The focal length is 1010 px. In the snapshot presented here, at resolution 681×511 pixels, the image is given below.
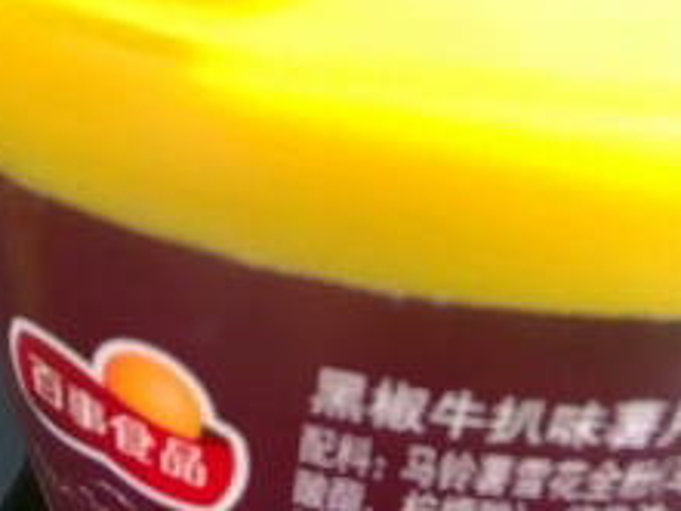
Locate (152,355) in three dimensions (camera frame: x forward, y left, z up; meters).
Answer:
(0.044, 0.008, -0.004)

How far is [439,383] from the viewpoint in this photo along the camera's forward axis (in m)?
0.041

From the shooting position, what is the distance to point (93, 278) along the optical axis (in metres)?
0.042

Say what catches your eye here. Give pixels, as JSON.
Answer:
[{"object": "yellow lid", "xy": [476, 35]}]

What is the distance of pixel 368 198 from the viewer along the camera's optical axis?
3.6 centimetres

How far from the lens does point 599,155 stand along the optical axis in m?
0.035

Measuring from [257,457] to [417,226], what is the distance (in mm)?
15

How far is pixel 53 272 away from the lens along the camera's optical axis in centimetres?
4.3

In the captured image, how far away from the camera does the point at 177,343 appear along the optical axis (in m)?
0.043

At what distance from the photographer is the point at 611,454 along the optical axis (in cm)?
4.4

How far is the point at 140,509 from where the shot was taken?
5.1cm

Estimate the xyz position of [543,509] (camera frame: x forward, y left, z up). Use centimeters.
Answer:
(4.6, -0.9, -1.1)
